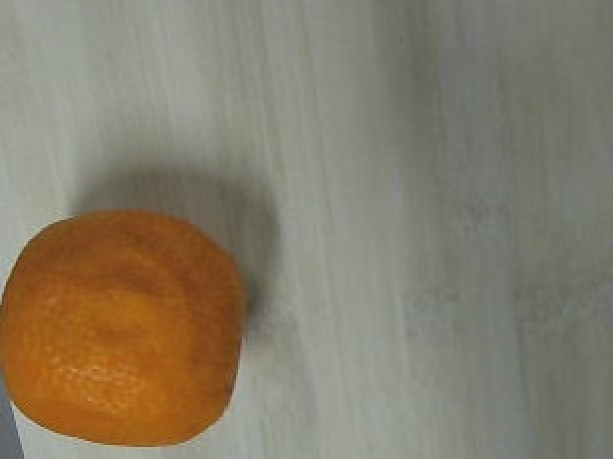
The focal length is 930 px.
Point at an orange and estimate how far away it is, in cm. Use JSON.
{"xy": [121, 309], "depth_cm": 25.8}
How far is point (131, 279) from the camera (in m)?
0.261
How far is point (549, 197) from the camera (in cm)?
30.4
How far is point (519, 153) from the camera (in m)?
0.301
